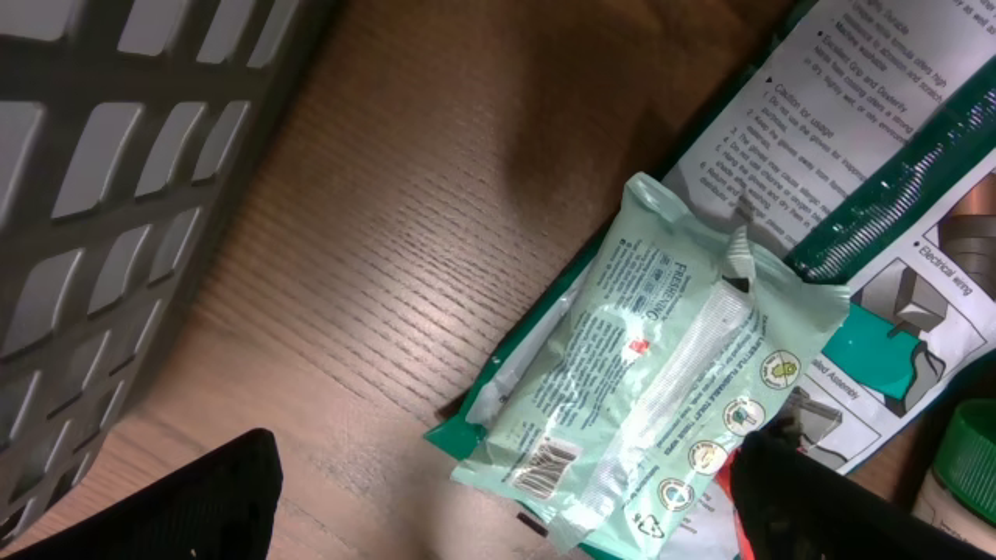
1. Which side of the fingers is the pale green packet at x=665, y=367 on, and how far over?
right 2.1 inches
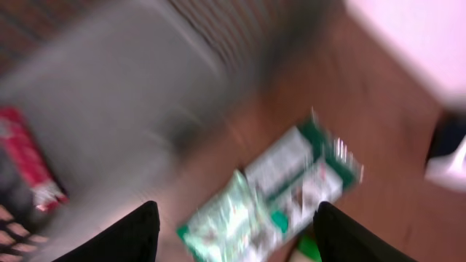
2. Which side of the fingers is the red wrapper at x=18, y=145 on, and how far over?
left 11.9 inches
